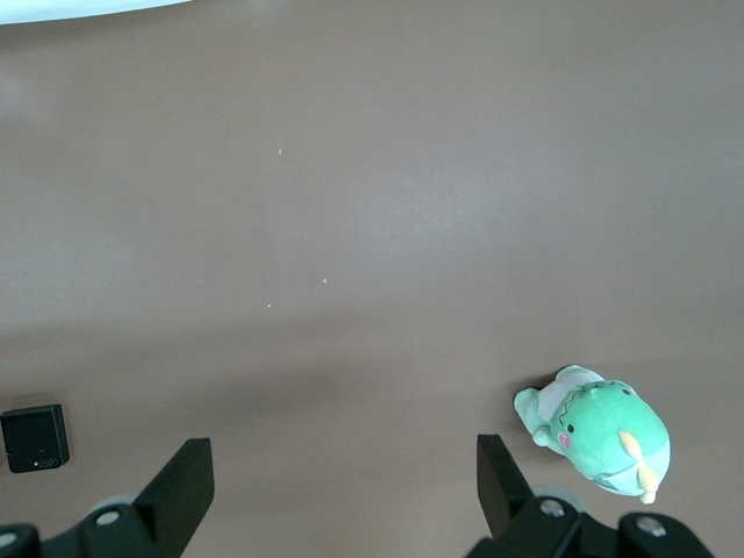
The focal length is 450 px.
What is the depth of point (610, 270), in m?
0.594
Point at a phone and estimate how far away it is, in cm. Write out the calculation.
Location: (34, 438)
Edge pixels: (30, 408), (39, 470)
Apparent size = sqrt((39 - 30)^2 + (470 - 408)^2) = 63 px
Real size: about 8.7 cm
Distance from the camera = focal length * real size / apparent size = 450 * 8.7 / 63 = 62.1 cm
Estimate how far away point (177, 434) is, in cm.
61.1
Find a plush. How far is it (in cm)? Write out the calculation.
Location: (598, 430)
Edge pixels: (544, 388), (666, 471)
Apparent size = sqrt((666 - 544)^2 + (471 - 388)^2) = 148 px
Real size: about 15.2 cm
Distance from the camera = focal length * real size / apparent size = 450 * 15.2 / 148 = 46.2 cm
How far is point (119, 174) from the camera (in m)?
0.588
